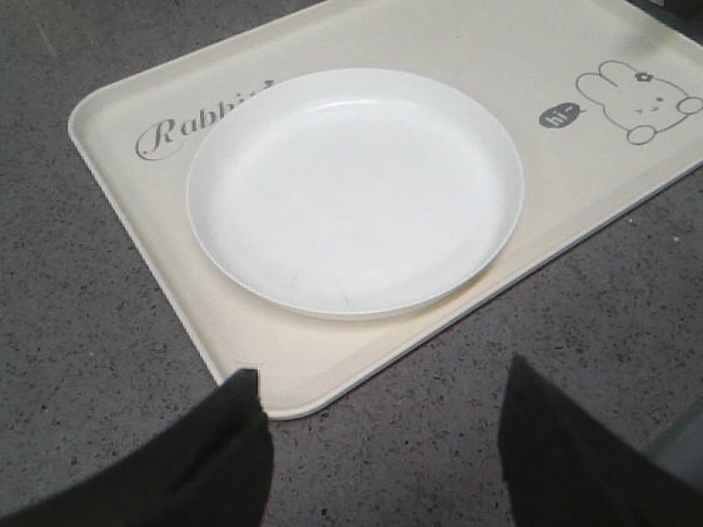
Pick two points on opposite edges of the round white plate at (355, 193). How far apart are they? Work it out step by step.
True size: about 18.1 cm
Edge pixels: (188, 193), (522, 193)
Size in pixels = 522 - 188 = 334 px
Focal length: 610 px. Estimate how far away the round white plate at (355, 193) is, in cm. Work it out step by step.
Distance = focal length * true size / size in pixels = 610 * 18.1 / 334 = 33.1 cm
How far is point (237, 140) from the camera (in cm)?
36.6
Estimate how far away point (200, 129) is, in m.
0.388
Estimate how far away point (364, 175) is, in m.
0.360
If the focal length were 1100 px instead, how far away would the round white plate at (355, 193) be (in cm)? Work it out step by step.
Distance = focal length * true size / size in pixels = 1100 * 18.1 / 334 = 59.6 cm
